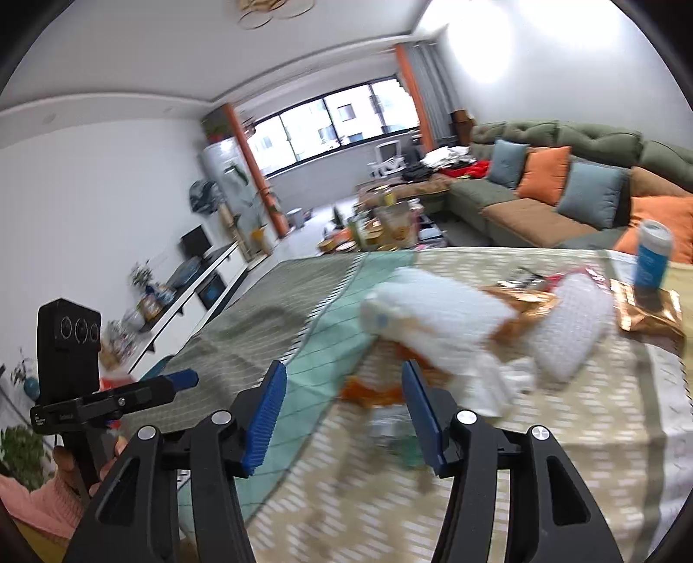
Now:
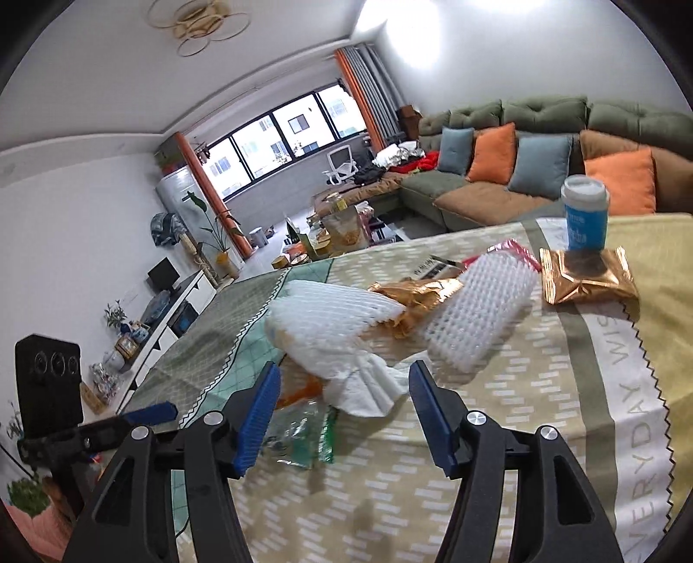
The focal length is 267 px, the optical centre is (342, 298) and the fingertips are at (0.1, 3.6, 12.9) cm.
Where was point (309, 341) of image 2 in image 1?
[446, 333]
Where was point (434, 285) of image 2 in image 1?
[537, 296]
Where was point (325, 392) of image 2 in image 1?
[450, 388]
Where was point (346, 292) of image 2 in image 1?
[470, 291]
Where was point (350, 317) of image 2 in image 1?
[481, 316]
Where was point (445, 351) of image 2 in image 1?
[547, 359]
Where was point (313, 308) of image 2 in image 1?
[444, 301]
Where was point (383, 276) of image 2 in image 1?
[472, 278]
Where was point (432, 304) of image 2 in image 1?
[536, 314]
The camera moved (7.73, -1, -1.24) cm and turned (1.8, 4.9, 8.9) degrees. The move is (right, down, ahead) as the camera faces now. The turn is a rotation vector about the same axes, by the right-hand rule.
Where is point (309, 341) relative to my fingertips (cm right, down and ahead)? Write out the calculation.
Match in image 1: (446, 333)
Lens distortion: small
Without the rotation = (446, 333) rotated by (-1.8, -4.9, -8.9) degrees = (426, 326)
Parallax in x = 426 − 309 = 117 px
Pixels from centre = 426 − 342 = 84 px
Depth = (focal length × move right − pixels from centre × move ahead) / parallax = (267 × 7.73 − 84 × (-1.24)) / 117 = (2063.91 − (-104.16)) / 117 = 2168.07 / 117 = 18.5 cm
Right of the camera = (x − centre x) × depth / focal length = (309 − 342) × 18.5 / 267 = -2.3 cm
Down from the camera = (y − centre y) × depth / focal length = (341 − 298) × 18.5 / 267 = 3.0 cm
From the fingertips = (right, down, depth) − fingertips = (-2.3, 3.0, 18.5) − (0.1, 3.6, 12.9) = (-2.4, -0.6, 5.6) cm
Would the fingertips close on that exact spot? no
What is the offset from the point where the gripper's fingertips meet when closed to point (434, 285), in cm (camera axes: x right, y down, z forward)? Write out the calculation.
Match in image 1: (537, 296)
Lens distortion: too large to triangulate
Estimated depth ≈ 21.8 cm
Right of the camera ≈ 7.8 cm
Down from the camera ≈ -1.1 cm
From the fingertips = (right, down, depth) − fingertips = (7.8, -1.1, 21.8) − (0.1, 3.6, 12.9) = (7.7, -4.7, 8.9) cm
Would the fingertips close on that exact spot? no
